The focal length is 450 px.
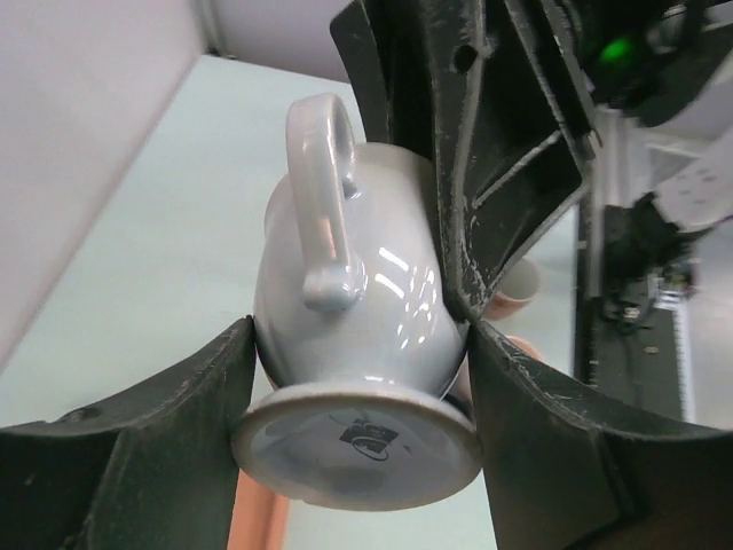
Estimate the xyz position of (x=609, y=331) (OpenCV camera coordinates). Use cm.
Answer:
(33.2, 7.6, 59.8)

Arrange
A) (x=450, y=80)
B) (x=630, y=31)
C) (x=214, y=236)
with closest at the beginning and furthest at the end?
(x=450, y=80), (x=630, y=31), (x=214, y=236)

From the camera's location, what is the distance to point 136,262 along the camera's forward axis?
0.613m

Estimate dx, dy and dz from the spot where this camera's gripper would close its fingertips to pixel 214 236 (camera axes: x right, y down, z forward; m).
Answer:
(-0.217, -0.075, 0.489)

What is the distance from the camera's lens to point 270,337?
12.1 cm

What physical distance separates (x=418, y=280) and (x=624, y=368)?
577 millimetres

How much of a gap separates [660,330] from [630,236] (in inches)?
5.36

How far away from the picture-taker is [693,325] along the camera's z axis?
0.608m

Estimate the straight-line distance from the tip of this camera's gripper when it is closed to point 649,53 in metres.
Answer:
0.193

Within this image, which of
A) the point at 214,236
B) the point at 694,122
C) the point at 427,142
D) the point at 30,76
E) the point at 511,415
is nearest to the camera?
the point at 511,415

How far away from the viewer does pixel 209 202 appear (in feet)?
2.178

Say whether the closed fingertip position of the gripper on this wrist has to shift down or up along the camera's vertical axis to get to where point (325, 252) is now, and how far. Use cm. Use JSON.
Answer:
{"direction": "up", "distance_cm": 2.3}

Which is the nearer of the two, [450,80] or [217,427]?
[217,427]

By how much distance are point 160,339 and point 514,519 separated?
0.553 m

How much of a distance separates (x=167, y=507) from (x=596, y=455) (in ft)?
0.244

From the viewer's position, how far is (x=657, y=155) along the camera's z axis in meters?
0.752

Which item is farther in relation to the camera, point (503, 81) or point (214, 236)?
point (214, 236)

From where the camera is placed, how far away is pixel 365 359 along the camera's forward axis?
10.2 cm

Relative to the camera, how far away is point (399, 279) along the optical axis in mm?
113

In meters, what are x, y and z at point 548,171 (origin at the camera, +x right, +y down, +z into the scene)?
(0.063, -0.037, 0.154)

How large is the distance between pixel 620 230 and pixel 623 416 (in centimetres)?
69.2

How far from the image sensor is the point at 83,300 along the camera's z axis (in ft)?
1.916

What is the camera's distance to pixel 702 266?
655mm

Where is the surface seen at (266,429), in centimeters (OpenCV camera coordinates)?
(-2.4, 3.6, 10.3)

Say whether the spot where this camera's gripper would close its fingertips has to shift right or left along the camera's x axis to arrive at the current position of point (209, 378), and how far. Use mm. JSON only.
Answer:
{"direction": "left", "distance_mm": 34}

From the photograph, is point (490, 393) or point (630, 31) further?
point (630, 31)

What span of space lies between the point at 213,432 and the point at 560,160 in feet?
0.449
